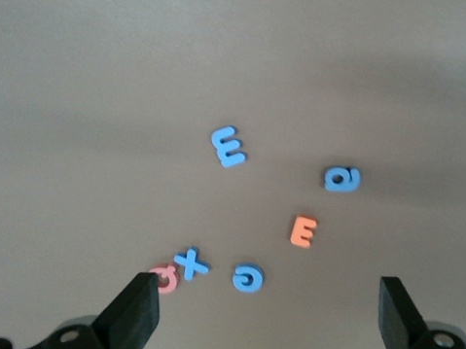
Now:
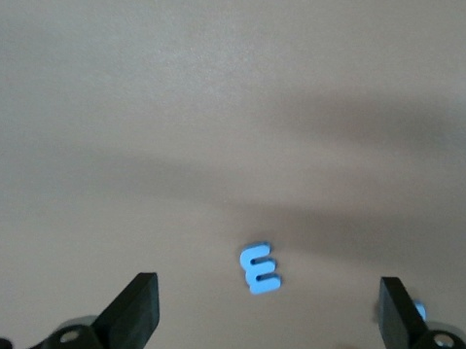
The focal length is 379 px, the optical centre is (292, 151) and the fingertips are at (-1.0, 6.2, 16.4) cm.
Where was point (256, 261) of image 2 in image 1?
[224, 140]
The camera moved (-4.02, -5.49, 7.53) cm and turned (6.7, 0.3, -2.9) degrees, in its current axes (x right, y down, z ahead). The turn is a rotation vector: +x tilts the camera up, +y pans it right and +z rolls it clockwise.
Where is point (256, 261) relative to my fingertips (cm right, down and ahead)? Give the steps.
In image 1: (224, 140)
Lens distortion: small
Without the rotation = (224, 140) rotated by (-6.7, -0.3, 2.9) degrees = (221, 181)
Disparity in y = 181 - 261 = -80 px
Pixels from centre = 181 - 151 = 30 px
Depth = (focal length · move down - pixels from centre · move ahead) / disparity = (379 · (-5.49) - 30 · 7.53) / (-80) = (-2080.71 - 225.9) / (-80) = -2306.61 / (-80) = 28.8 cm
Right of the camera = (x - centre x) · depth / focal length = (256 - 292) · 28.8 / 379 = -2.7 cm
Down from the camera = (y - centre y) · depth / focal length = (261 - 151) · 28.8 / 379 = 8.4 cm
From the fingertips = (right, down, depth) - fingertips = (-2.7, 8.4, 28.8) - (-1.0, 6.2, 16.4) = (-1.7, 2.2, 12.4) cm
Is that point where the fingertips would close? no
